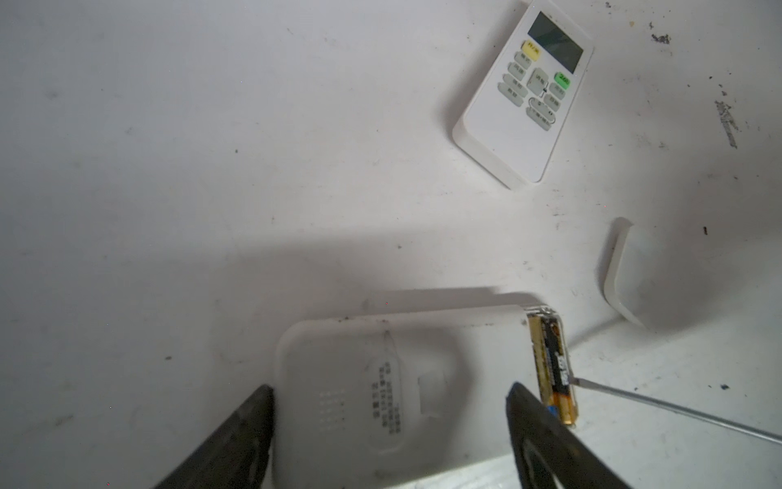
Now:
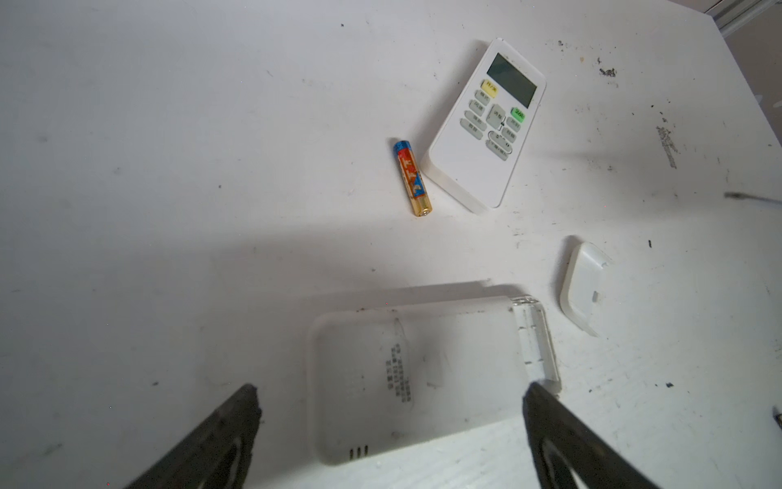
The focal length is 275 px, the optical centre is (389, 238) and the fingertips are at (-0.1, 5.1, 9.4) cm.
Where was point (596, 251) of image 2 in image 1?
[645, 236]
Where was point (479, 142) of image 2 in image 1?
[518, 109]
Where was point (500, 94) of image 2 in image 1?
[543, 57]
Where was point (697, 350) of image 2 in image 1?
[757, 350]
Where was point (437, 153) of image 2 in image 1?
[472, 120]
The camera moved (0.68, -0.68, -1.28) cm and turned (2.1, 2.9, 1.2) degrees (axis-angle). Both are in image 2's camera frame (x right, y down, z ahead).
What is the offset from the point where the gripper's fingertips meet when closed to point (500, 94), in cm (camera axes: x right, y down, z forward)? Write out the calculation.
In image 1: (543, 57)
Lens distortion: small
With the camera's turn undone = (543, 57) rotated by (-2.1, -2.9, -1.2) degrees = (518, 73)
Shift in y = 73 - 94 = -21 px
Pixels from centre = 73 - 238 = -165 px
Depth = (focal length * move down - pixels from centre * move ahead) / shift = (275 * (-0.68) - (-165) * (-1.28)) / (-21) = (-187 - 211.2) / (-21) = -398.2 / (-21) = 19.0 cm
Right of the camera ≈ 7.7 cm
Down from the camera ≈ -9.3 cm
Offset = (right, down, depth) - fingertips = (7.7, -9.3, 19.0) - (-0.1, 5.1, 9.4) = (7.8, -14.4, 9.6) cm
Would closing now pinch that exact spot? no
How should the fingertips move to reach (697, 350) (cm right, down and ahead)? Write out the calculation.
In image 1: (757, 350)
Lens distortion: small
With the camera's turn undone = (757, 350) rotated by (-2.1, -2.9, -1.2) degrees = (728, 347)
Shift in x = 728 - 697 = 31 px
Pixels from centre = 728 - 389 = 339 px
Depth = (focal length * move right - pixels from centre * move ahead) / shift = (275 * 0.68 - 339 * (-1.28)) / 31 = (187 - (-433.92)) / 31 = 620.92 / 31 = 20.0 cm
Right of the camera ≈ 22.5 cm
Down from the camera ≈ 7.7 cm
Offset = (right, down, depth) - fingertips = (22.5, 7.7, 20.0) - (-0.1, 5.1, 9.4) = (22.6, 2.6, 10.6) cm
Would closing now pinch that exact spot? no
